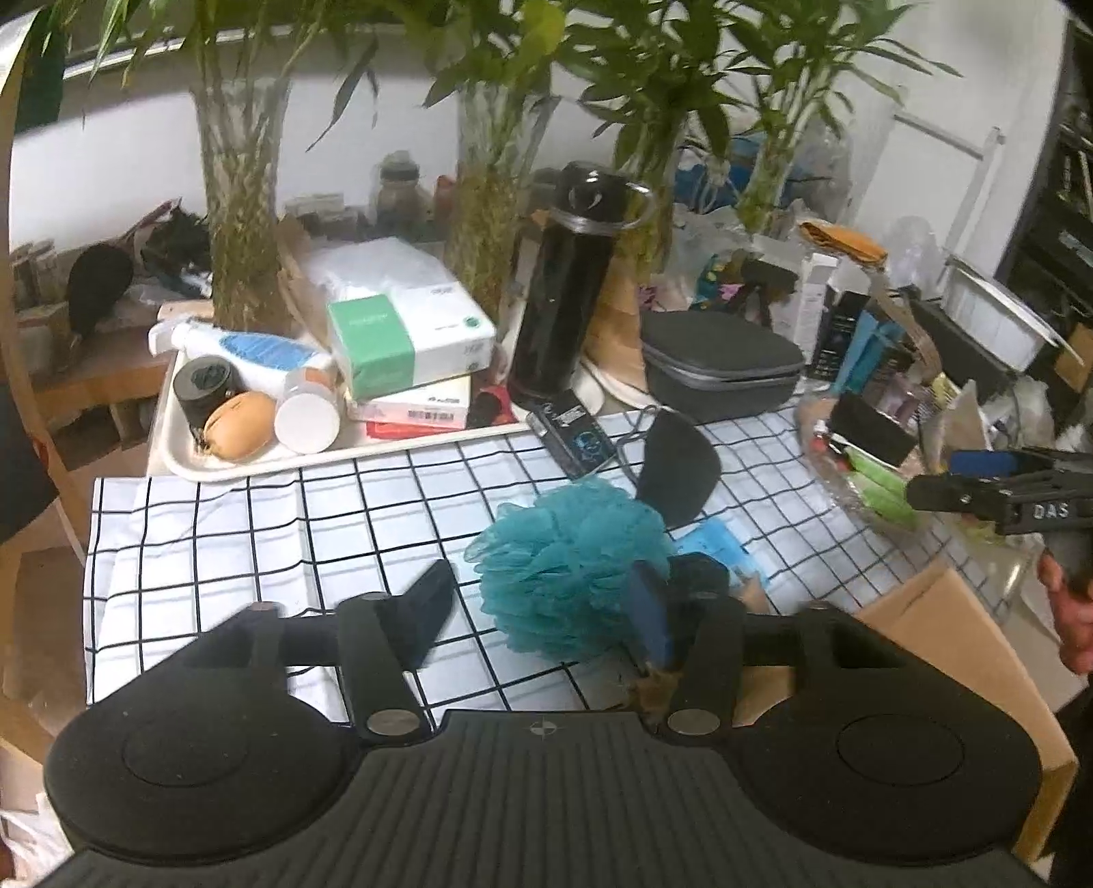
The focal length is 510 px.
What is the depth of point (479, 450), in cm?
44.9
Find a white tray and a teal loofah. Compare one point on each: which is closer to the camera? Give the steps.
White tray: at (176, 448), depth ≈ 35.0 cm
Teal loofah: at (552, 562), depth ≈ 26.6 cm
Compare the depths: 26.6 < 35.0
Closer: teal loofah
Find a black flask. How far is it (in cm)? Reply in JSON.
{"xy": [582, 229], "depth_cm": 38.6}
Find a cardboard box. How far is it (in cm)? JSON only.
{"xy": [931, 615], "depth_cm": 21.1}
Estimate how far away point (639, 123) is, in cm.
53.1
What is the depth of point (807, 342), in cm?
66.7
